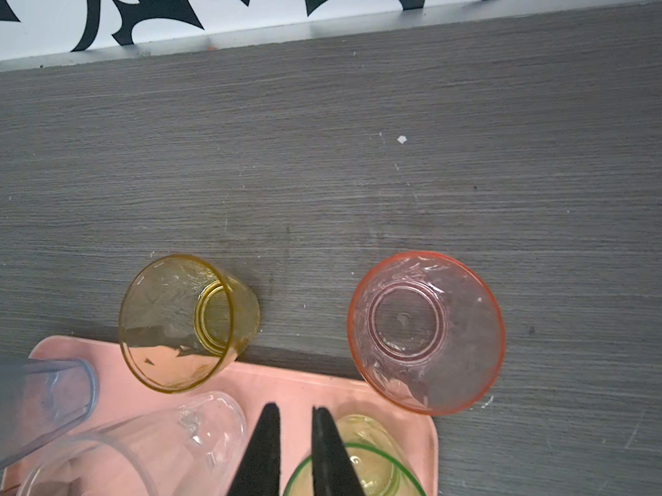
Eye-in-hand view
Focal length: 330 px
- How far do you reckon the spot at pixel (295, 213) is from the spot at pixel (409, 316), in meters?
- Around 0.130 meters.
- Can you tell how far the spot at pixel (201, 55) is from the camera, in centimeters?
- 34.2 centimeters, roughly.
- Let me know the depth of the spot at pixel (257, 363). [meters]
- It's about 0.289 meters away.
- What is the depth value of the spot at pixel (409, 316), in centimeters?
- Roughly 28.1 centimeters from the viewpoint.
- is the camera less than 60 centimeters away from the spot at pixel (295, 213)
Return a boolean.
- True
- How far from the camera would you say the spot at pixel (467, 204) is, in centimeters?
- Roughly 28.9 centimeters.
